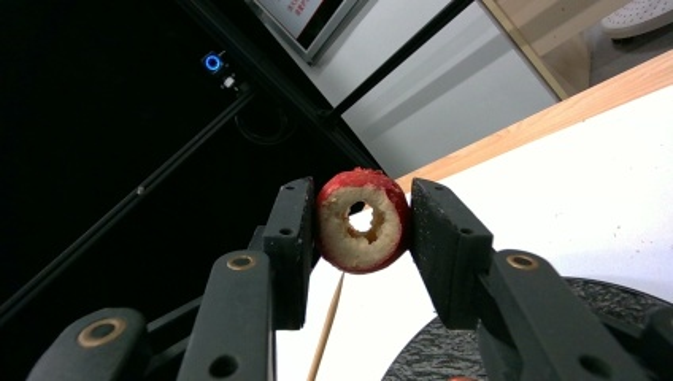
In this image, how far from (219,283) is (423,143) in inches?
61.46

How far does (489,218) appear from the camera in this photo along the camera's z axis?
32.5 cm

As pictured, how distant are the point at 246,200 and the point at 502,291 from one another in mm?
1319

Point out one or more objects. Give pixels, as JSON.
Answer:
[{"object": "cored fruit ring", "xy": [362, 221]}]

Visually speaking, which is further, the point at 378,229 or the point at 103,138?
the point at 103,138

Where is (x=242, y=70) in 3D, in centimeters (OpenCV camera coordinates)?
(-36.8, -47.0, 135.5)

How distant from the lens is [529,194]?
0.305m

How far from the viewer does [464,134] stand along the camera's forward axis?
4.752ft

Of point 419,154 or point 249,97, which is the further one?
point 419,154

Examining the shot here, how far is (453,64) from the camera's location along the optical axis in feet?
4.273

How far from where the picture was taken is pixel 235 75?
1.375 metres

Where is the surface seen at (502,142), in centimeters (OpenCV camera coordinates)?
(20.5, -5.9, 42.2)

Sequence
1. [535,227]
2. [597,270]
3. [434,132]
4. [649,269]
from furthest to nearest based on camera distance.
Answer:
[434,132]
[535,227]
[597,270]
[649,269]

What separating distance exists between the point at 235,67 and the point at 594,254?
1383mm

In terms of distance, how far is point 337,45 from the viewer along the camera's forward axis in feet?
4.676

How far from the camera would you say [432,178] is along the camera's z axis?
50.3 centimetres

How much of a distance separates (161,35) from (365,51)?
78.2 cm

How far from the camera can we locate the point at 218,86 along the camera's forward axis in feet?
4.466
